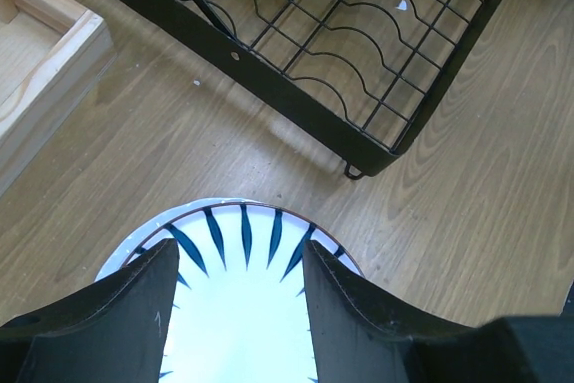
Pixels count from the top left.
[request] Using the rack at (x=355, y=50) as the origin, is the plate at (x=239, y=367) up or down along the image's vertical axis?
A: up B: down
[reply] B
[request] Which side of the image would the rack at (x=355, y=50) move toward on its way to the plate at (x=239, y=367), the left or the right?
A: left B: right
[reply] A
[request] Is the gripper's fingertip position short of the rack at (x=355, y=50) after moving 10 cm forward?
A: No B: Yes
[reply] B
